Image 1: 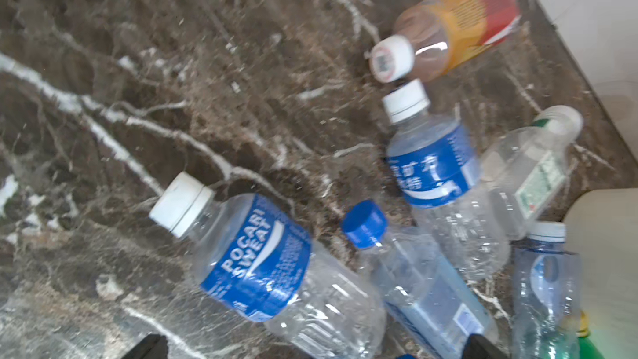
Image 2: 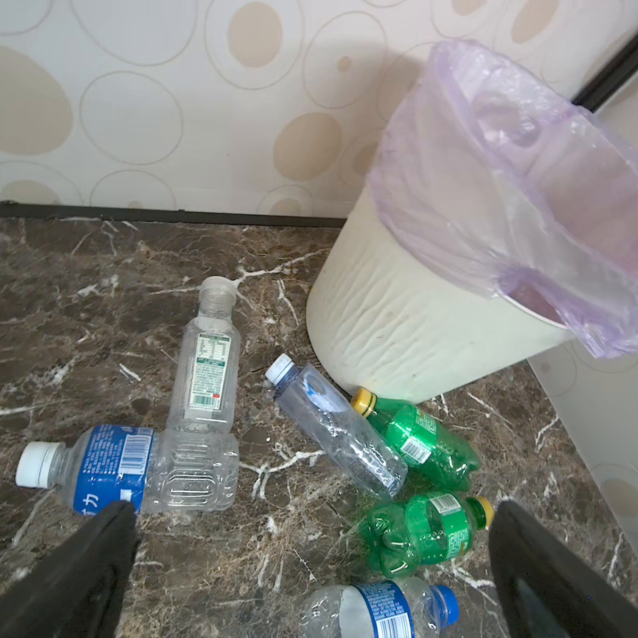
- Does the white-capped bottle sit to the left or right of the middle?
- Left
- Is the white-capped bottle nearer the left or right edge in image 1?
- Right
